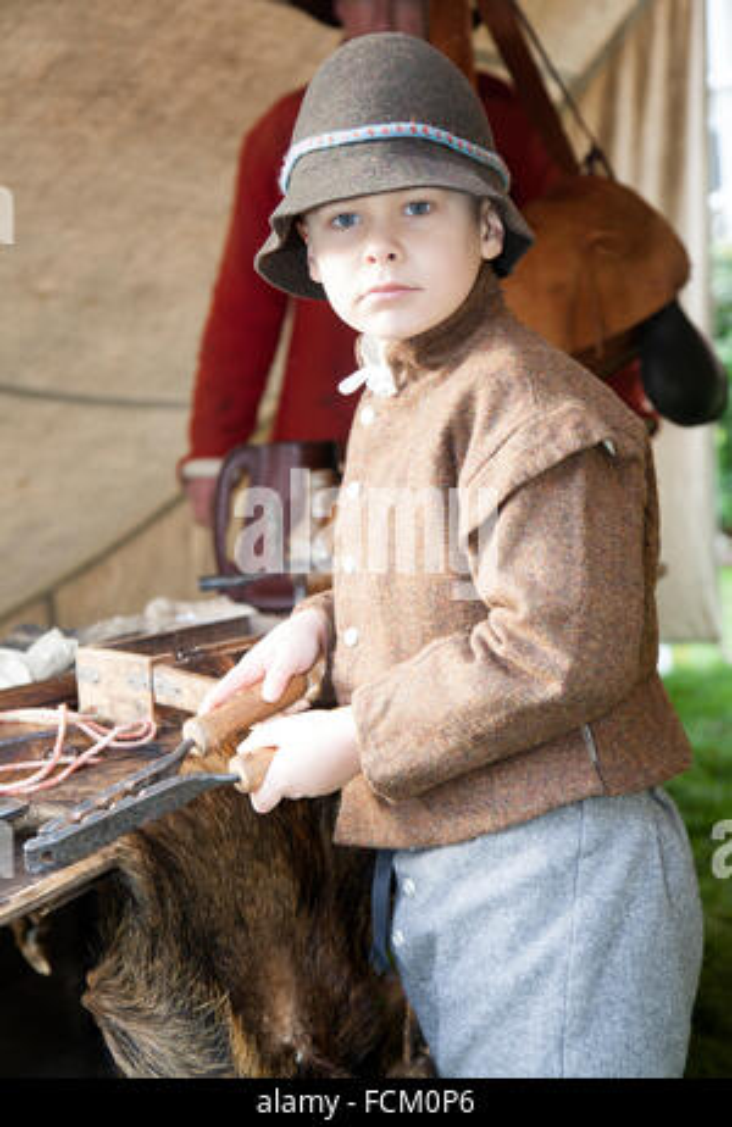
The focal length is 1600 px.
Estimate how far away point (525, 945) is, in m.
1.292
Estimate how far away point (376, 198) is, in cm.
123.9
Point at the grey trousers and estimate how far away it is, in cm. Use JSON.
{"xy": [555, 945], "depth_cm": 127.4}
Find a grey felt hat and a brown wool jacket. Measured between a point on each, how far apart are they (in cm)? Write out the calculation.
Grey felt hat: pixel (384, 145), depth ≈ 122.1 cm
Brown wool jacket: pixel (503, 589), depth ≈ 120.8 cm
Gap in the image plane ≈ 35.0 cm
Depth gap = 122.1 - 120.8 = 1.3 cm
Distance = √(gap in the image plane² + depth gap²) = √(35.0² + 1.3²) = 35.0 cm
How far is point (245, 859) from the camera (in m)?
1.494
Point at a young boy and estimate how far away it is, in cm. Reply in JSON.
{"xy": [491, 628], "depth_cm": 122.3}
